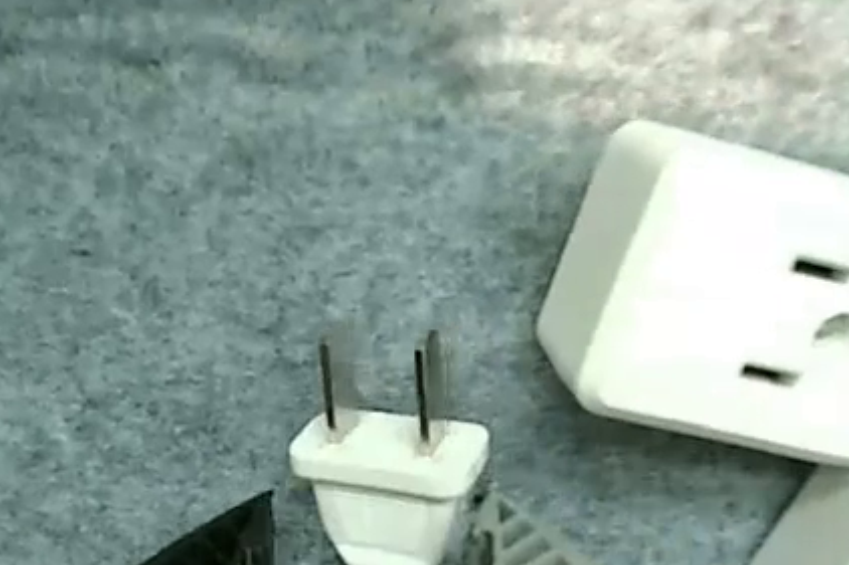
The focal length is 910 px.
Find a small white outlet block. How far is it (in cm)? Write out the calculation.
Pixel: (753, 298)
Endpoints: (737, 441), (801, 162)
Size in the image = √((801 - 737)² + (441 - 162)²) = 286 px
Physical size ≈ 3.2 cm
Depth = focal length × physical size / size in the image = 910 × 3.2 / 286 = 10.2 cm
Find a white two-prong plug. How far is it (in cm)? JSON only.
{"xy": [391, 475], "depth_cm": 12.2}
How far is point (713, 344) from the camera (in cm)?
10.3
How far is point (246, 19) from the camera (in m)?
0.12
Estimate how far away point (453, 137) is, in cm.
11.9
